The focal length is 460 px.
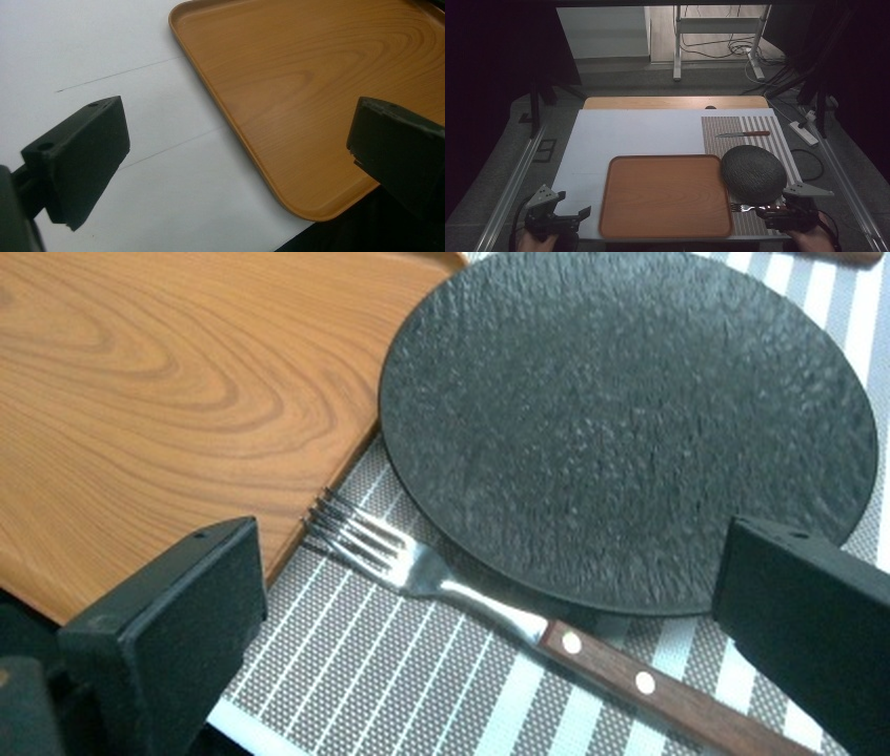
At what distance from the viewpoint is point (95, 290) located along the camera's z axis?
28.3cm

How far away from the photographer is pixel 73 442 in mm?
229

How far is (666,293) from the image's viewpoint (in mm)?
237

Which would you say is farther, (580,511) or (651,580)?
(580,511)

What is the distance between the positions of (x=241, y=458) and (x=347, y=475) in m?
0.05

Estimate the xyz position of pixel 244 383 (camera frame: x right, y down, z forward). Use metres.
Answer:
(-0.106, -0.064, 0.241)

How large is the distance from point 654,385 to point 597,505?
7.4cm

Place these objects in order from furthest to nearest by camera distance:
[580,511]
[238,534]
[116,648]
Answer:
[580,511], [238,534], [116,648]

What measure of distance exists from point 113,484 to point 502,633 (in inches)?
7.63

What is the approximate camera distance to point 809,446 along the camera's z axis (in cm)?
19.1

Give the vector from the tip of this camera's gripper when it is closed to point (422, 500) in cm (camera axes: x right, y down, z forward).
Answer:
(-1.7, -0.8, 6.9)

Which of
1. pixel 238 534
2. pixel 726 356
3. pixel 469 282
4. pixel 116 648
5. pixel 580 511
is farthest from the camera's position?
pixel 469 282

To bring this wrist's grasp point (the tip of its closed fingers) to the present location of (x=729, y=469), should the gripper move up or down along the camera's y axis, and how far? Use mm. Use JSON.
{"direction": "up", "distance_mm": 21}

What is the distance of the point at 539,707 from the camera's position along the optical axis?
0.17 m

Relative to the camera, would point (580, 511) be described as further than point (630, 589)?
Yes

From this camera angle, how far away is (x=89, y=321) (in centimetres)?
27.0

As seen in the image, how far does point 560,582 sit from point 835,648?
0.326ft

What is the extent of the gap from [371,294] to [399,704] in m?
0.22

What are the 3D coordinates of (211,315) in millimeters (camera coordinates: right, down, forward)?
(-138, -111, 268)

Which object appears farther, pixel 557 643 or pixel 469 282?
pixel 469 282

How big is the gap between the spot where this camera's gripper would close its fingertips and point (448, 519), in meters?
0.07

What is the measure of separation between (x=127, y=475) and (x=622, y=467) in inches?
9.09

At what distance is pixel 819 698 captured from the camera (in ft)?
0.23

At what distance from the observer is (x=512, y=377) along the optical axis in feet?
0.73

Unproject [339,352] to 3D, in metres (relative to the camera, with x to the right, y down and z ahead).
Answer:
(-0.058, -0.083, 0.249)

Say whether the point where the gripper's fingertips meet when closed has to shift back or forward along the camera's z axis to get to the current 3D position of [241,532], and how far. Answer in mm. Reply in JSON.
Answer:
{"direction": "back", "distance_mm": 31}

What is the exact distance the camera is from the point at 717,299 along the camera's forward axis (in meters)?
0.23
